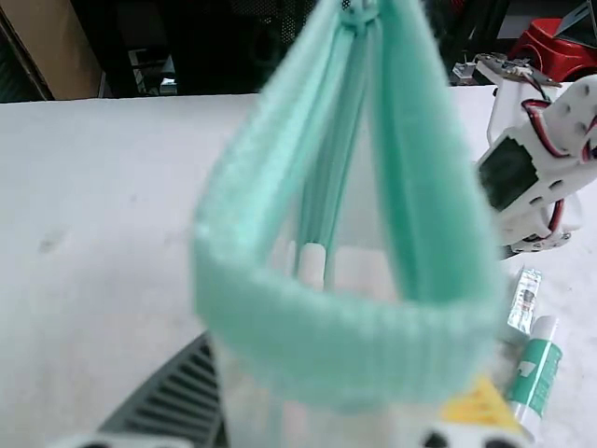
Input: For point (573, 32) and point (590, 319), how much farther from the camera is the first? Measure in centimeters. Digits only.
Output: 103.0
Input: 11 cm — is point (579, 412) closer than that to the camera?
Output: No.
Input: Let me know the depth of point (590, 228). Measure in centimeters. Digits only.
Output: 35.8
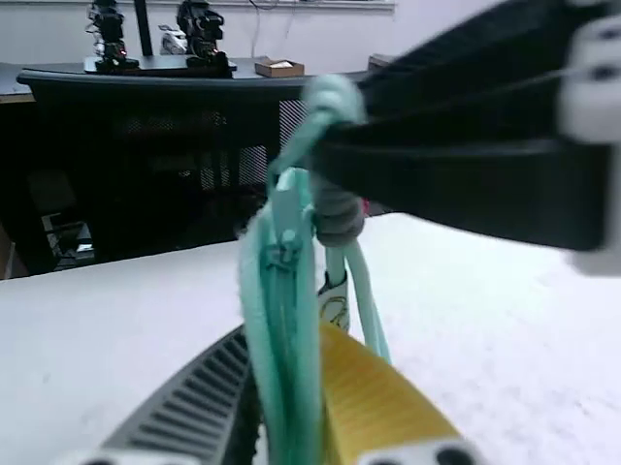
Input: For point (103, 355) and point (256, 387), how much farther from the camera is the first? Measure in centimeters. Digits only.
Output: 23.9
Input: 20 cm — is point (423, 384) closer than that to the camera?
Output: No.
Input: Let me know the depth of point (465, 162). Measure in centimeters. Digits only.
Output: 7.0
